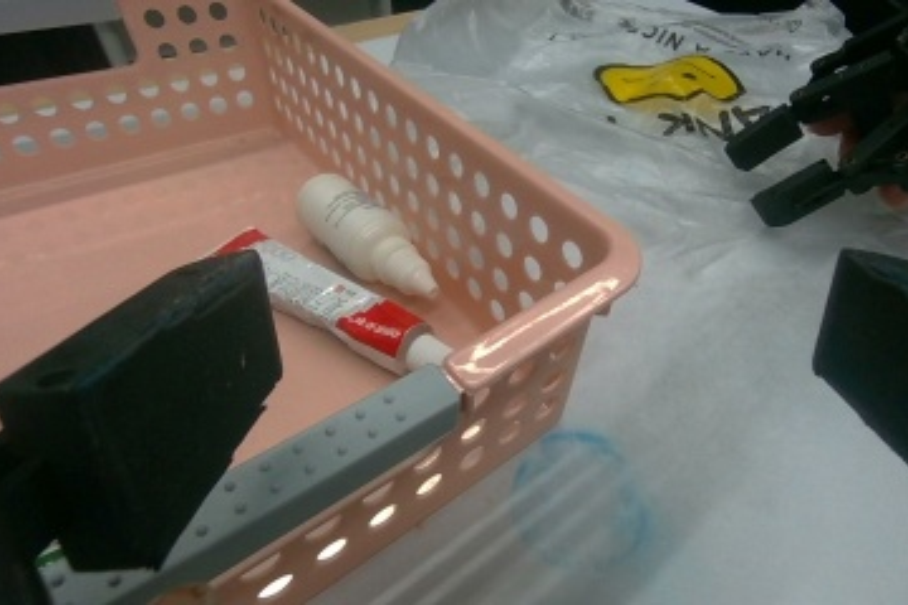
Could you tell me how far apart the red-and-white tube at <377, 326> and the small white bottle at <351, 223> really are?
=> 2 inches.
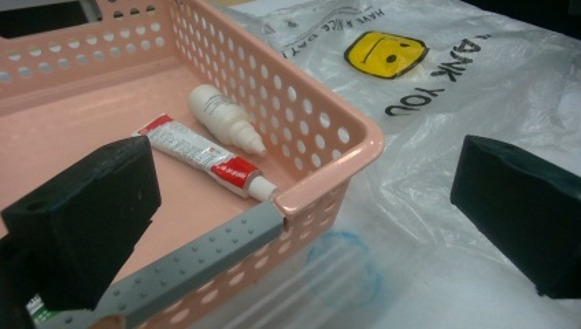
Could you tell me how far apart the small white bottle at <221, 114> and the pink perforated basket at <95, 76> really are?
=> 6 inches.
